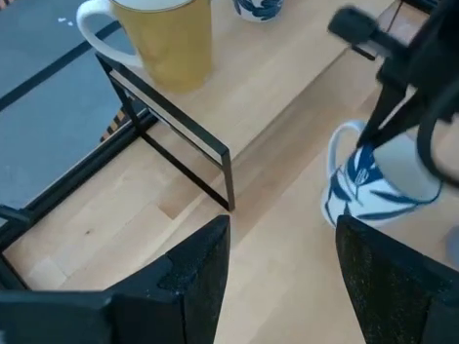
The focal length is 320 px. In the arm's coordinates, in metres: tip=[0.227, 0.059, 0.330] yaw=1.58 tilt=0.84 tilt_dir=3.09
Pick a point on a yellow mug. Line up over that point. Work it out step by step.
Yellow mug: pixel (164, 19)
Spot straight below the gripper: (245, 310)
Offset right in the picture ≈ -0.085 m
Offset up in the picture ≈ 0.223 m
Picture right, in the arm's axes = (cos(yaw), sin(yaw)) = (cos(1.58), sin(1.58)) = (-0.009, 1.000)
Picture up, in the arm's axes = (-sin(yaw), cos(yaw)) = (-1.000, -0.009)
Move = offset right × picture right + offset up × picture up = -0.085 × (-0.009, 1.000) + 0.223 × (-1.000, -0.009) = (-0.222, -0.087) m
Goal = tip + move = (0.227, 0.059) + (-0.222, -0.087) = (0.005, -0.028) m
Length of the move = √((-0.222)² + (-0.087)²) = 0.238 m
Lined up before moving (within 0.02 m)? 0.238 ≥ 0.02, so no
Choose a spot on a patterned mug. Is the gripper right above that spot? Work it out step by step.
Patterned mug: pixel (251, 9)
Spot straight below the gripper: (245, 310)
Offset right in the picture ≈ -0.002 m
Offset up in the picture ≈ 0.353 m
Picture right, in the arm's axes = (cos(yaw), sin(yaw)) = (cos(1.58), sin(1.58)) = (-0.009, 1.000)
Picture up, in the arm's axes = (-sin(yaw), cos(yaw)) = (-1.000, -0.009)
Move = offset right × picture right + offset up × picture up = -0.002 × (-0.009, 1.000) + 0.353 × (-1.000, -0.009) = (-0.353, -0.005) m
Goal = tip + move = (0.227, 0.059) + (-0.353, -0.005) = (-0.126, 0.054) m
Length of the move = √((-0.353)² + (-0.005)²) = 0.353 m
Lined up (within 0.02 m)? 0.353 ≥ 0.02, so no
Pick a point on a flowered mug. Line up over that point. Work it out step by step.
Flowered mug: pixel (383, 184)
Spot straight below the gripper: (245, 310)
Offset right in the picture ≈ 0.120 m
Offset up in the picture ≈ 0.093 m
Picture right, in the arm's axes = (cos(yaw), sin(yaw)) = (cos(1.58), sin(1.58)) = (-0.009, 1.000)
Picture up, in the arm's axes = (-sin(yaw), cos(yaw)) = (-1.000, -0.009)
Move = offset right × picture right + offset up × picture up = 0.120 × (-0.009, 1.000) + 0.093 × (-1.000, -0.009) = (-0.094, 0.119) m
Goal = tip + move = (0.227, 0.059) + (-0.094, 0.119) = (0.133, 0.178) m
Length of the move = √((-0.094)² + 0.119²) = 0.152 m
Lined up before moving (within 0.02 m)? 0.152 ≥ 0.02, so no
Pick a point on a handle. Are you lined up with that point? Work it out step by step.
Handle: pixel (97, 7)
Spot straight below the gripper: (245, 310)
Offset right in the picture ≈ -0.152 m
Offset up in the picture ≈ 0.242 m
Picture right, in the arm's axes = (cos(yaw), sin(yaw)) = (cos(1.58), sin(1.58)) = (-0.009, 1.000)
Picture up, in the arm's axes = (-sin(yaw), cos(yaw)) = (-1.000, -0.009)
Move = offset right × picture right + offset up × picture up = -0.152 × (-0.009, 1.000) + 0.242 × (-1.000, -0.009) = (-0.241, -0.154) m
Goal = tip + move = (0.227, 0.059) + (-0.241, -0.154) = (-0.014, -0.095) m
Length of the move = √((-0.241)² + (-0.154)²) = 0.286 m
Lined up (within 0.02 m)? 0.286 ≥ 0.02, so no
